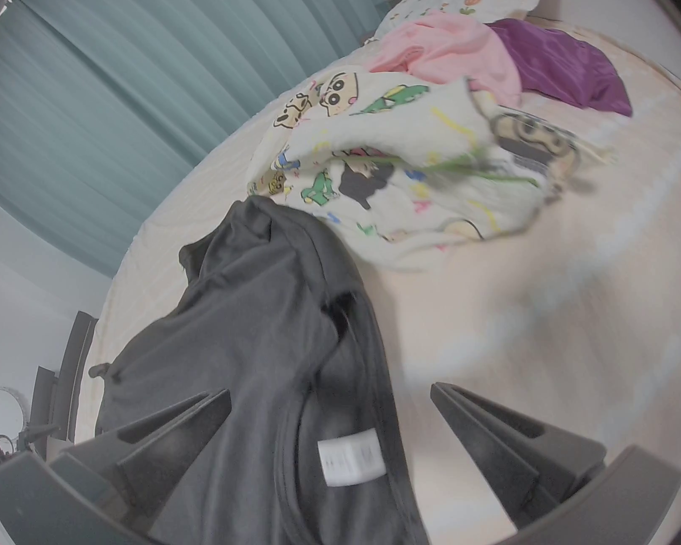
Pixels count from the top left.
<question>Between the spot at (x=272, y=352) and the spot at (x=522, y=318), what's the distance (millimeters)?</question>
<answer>That's roughly 154 mm.</answer>
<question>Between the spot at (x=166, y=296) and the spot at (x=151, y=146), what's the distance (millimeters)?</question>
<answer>That's roughly 1423 mm.</answer>
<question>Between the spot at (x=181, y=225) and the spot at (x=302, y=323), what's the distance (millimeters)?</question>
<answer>That's roughly 496 mm.</answer>
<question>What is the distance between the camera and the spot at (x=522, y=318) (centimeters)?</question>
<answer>Approximately 9.3 cm.</answer>
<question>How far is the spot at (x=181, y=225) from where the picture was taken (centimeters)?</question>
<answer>It's about 45.0 cm away.</answer>
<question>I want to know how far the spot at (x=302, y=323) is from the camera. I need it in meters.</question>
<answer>The camera is 0.144 m from the spot at (x=302, y=323).</answer>
